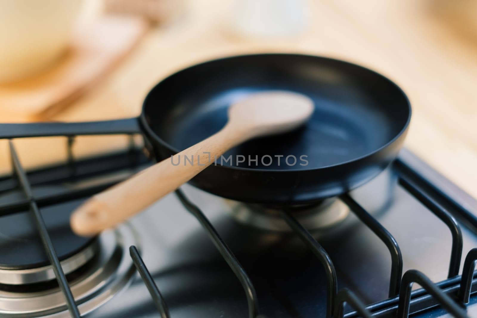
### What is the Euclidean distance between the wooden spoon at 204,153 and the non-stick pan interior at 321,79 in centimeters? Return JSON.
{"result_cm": 20.5}

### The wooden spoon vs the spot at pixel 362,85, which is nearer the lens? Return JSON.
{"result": "wooden spoon"}

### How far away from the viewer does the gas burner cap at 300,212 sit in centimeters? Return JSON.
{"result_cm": 59.4}

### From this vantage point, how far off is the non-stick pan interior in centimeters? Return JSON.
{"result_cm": 68.0}

